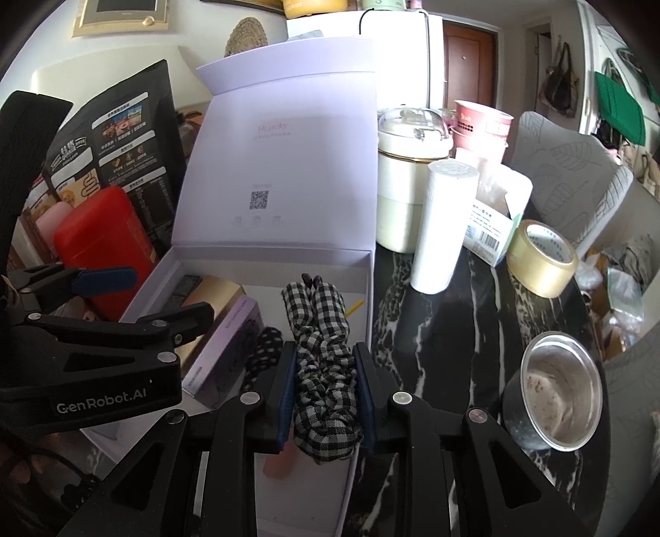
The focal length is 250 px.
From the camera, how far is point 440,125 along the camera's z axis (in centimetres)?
19.5

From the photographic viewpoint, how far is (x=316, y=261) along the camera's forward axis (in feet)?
0.764

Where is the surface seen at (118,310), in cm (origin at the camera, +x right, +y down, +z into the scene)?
(-21.7, 2.9, 20.2)

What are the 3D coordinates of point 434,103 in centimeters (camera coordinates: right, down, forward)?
(35.3, -57.1, 61.0)

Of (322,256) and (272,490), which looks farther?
(322,256)

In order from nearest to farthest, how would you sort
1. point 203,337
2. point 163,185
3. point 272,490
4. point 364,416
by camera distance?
point 364,416 → point 272,490 → point 203,337 → point 163,185

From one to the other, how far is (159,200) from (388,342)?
0.987 ft

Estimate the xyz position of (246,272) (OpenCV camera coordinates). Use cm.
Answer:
(-8.2, -1.1, 25.9)

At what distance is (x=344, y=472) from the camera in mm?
141

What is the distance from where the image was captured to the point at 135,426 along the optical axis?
16.0 centimetres

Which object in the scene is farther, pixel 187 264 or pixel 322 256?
pixel 187 264

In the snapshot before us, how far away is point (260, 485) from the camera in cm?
13.6

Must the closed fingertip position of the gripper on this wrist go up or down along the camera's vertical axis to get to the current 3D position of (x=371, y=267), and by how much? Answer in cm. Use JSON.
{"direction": "up", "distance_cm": 4.9}

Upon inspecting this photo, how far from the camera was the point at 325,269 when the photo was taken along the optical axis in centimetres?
23.8

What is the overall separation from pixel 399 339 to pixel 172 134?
0.329m

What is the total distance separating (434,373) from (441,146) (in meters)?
0.204

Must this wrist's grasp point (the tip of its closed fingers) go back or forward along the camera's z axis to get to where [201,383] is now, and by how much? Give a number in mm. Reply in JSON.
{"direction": "forward", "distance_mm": 26}

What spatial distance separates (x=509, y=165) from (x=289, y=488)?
83.7 centimetres

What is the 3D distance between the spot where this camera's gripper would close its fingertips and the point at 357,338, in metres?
0.094

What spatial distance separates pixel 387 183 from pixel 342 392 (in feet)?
0.672

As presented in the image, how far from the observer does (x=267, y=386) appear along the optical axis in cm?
8.5

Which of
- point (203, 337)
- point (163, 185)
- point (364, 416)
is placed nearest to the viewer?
point (364, 416)

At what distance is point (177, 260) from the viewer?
260 mm

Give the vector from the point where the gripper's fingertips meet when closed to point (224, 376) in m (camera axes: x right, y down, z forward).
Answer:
(-0.079, 0.037, 0.049)

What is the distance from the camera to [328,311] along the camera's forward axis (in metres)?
0.125

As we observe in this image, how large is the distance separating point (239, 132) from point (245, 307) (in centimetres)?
20.1

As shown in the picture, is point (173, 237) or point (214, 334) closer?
point (214, 334)
